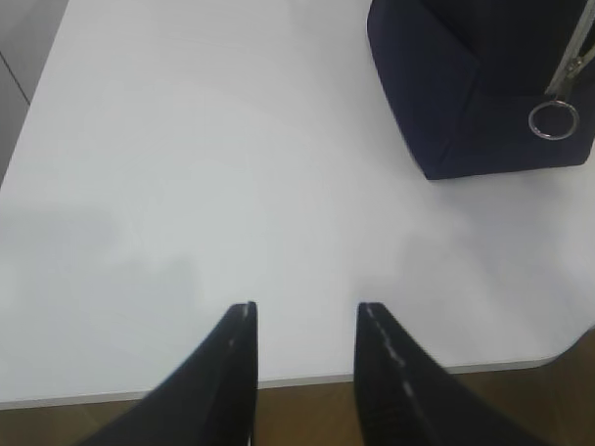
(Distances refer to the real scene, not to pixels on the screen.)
How long would a straight line from the spot at pixel <406, 93> to the spot at pixel <410, 89> be?
approximately 0.8 cm
whats closer to the camera the spot at pixel <343, 360> or the spot at pixel <410, 89>
the spot at pixel <343, 360>
Compare the depth of the spot at pixel <406, 93> and the spot at pixel <410, 382>. Which is farther?
the spot at pixel <406, 93>
Say the depth of the spot at pixel <556, 40>.
approximately 30.1 cm
Where along the depth axis is the spot at pixel <52, 217>, counting from the camera?
approximately 38.6 cm
Tell me the distance between the camera and the spot at pixel <559, 192>.
approximately 40.4 cm
how far between the spot at pixel <559, 192> and the spot at pixel <343, 360>
approximately 23.6 cm
